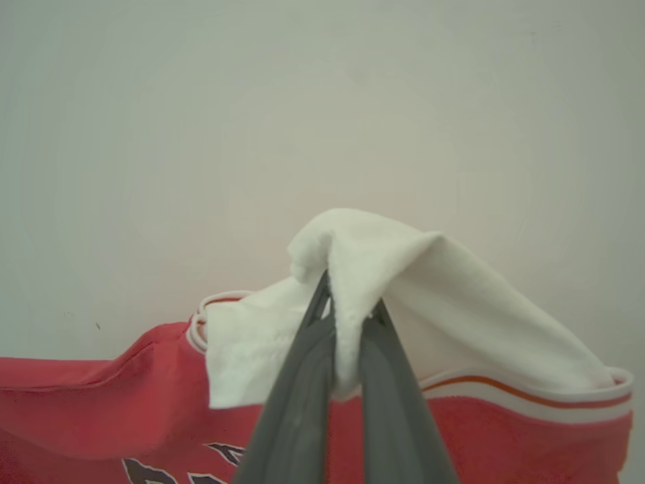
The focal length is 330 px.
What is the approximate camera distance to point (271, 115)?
0.256 metres

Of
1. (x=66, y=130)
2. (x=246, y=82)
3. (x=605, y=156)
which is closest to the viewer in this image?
(x=605, y=156)

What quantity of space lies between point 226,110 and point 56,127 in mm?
170

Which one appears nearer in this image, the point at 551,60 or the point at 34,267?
the point at 551,60

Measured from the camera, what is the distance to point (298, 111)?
249 mm

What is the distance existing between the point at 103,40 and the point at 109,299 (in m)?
0.225

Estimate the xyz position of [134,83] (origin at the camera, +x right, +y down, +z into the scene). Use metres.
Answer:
(-0.148, -0.125, 0.285)

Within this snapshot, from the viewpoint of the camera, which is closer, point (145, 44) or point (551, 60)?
point (551, 60)

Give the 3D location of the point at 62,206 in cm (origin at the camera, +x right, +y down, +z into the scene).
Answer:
(-24.4, -3.2, 33.5)

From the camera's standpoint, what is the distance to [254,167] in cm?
26.7

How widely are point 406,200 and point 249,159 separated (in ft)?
0.407

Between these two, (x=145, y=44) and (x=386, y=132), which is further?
(x=145, y=44)

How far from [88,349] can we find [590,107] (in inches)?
19.14

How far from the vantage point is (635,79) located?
7.19 inches

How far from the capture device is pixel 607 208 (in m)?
0.197

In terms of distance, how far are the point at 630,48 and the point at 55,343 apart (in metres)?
0.560

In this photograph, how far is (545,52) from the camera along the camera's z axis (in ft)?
0.643

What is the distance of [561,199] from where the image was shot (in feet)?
0.671

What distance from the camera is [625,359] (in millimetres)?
205

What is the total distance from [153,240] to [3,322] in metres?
0.252

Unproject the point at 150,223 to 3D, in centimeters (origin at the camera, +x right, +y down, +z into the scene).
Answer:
(-15.0, -1.6, 30.8)

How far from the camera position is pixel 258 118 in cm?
25.9

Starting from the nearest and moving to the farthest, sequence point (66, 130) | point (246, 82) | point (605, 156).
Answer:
point (605, 156) < point (246, 82) < point (66, 130)
